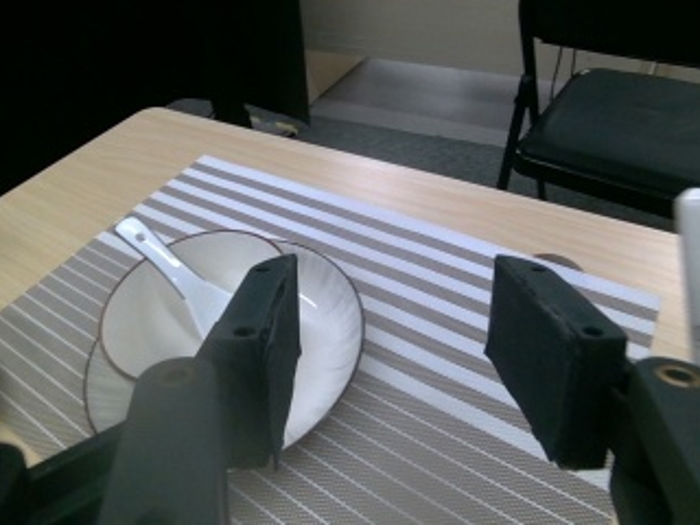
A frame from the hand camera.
Question: Say the depth of pixel (394, 237).
Answer: 15.8 inches

Question: Is pixel (316, 79) farther from the camera than pixel (442, 162)?
Answer: yes

Question: Pixel (302, 265) or pixel (508, 405), which one's closer?
Answer: pixel (508, 405)

Question: Report the depth value at pixel (543, 252).
Answer: 14.5 inches

Question: Depth to pixel (344, 123), please.
Answer: 71.9 inches

Question: what's the real distance pixel (316, 79) to pixel (543, 252)
Answer: 70.2 inches

Question: Judging from the image, how far is pixel (302, 265) from pixel (344, 123)?
Answer: 61.6 inches

